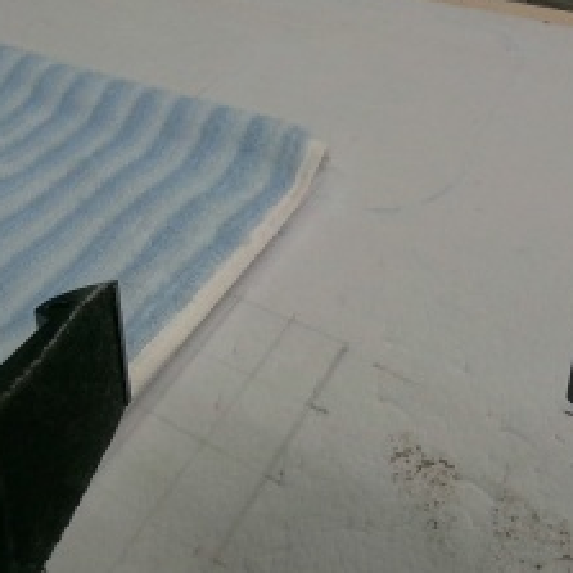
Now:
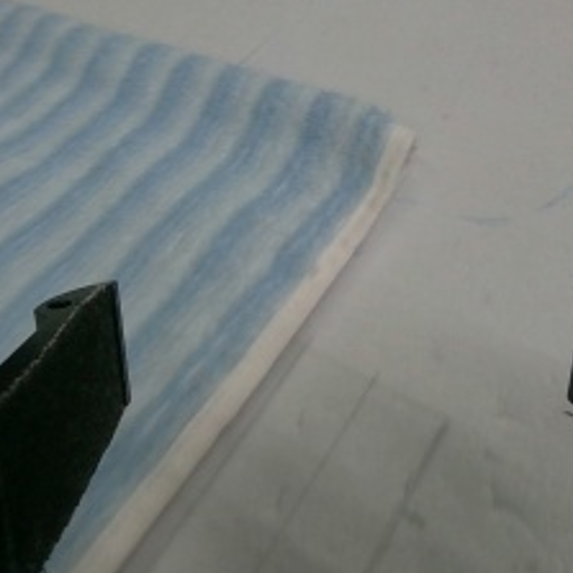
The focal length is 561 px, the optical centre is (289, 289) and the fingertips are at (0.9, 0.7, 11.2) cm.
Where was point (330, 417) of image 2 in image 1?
[257, 347]
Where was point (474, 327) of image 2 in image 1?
[370, 282]
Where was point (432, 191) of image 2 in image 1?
[342, 189]
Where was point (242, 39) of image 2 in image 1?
[195, 80]
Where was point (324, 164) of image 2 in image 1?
[258, 168]
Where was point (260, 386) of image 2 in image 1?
[205, 322]
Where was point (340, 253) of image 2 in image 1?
[268, 229]
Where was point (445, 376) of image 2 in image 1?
[347, 315]
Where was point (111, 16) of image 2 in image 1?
[87, 60]
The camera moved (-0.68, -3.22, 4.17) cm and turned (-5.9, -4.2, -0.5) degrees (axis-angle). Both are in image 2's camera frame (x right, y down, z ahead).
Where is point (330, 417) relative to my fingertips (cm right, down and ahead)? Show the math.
Same point in image 1: (257, 347)
Lens distortion: small
Without the rotation = (257, 347) rotated by (5.9, 4.2, 0.5) degrees = (298, 289)
Disparity in y = 289 − 417 = -128 px
Pixels from centre = 289 − 289 = 0 px
Depth = (focal length × move down − pixels from centre × move ahead) / disparity = (561 × (-3.22) − 0 × 4.17) / (-128) = (-1806.42 − 0) / (-128) = -1806.42 / (-128) = 14.1 cm
Right of the camera = (x − centre x) × depth / focal length = (330 − 289) × 14.1 / 561 = 1.0 cm
Down from the camera = (y − centre y) × depth / focal length = (417 − 289) × 14.1 / 561 = 3.2 cm
From the fingertips = (right, down, depth) − fingertips = (1.0, 3.2, 14.1) − (0.9, 0.7, 11.2) = (0.1, 2.5, 2.9) cm
Would closing now pinch that exact spot? no
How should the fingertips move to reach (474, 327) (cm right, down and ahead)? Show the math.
Same point in image 1: (370, 282)
Lens distortion: small
Without the rotation = (370, 282) rotated by (5.9, 4.2, 0.5) degrees = (414, 224)
Disparity in y = 224 − 327 = -103 px
Pixels from centre = 224 − 289 = -65 px
Depth = (focal length × move down − pixels from centre × move ahead) / disparity = (561 × (-3.22) − (-65) × 4.17) / (-103) = (-1806.42 − (-271.05)) / (-103) = -1535.37 / (-103) = 14.9 cm
Right of the camera = (x − centre x) × depth / focal length = (474 − 289) × 14.9 / 561 = 4.9 cm
Down from the camera = (y − centre y) × depth / focal length = (327 − 289) × 14.9 / 561 = 1.0 cm
From the fingertips = (right, down, depth) − fingertips = (4.9, 1.0, 14.9) − (0.9, 0.7, 11.2) = (4.0, 0.3, 3.7) cm
Would closing now pinch that exact spot? no
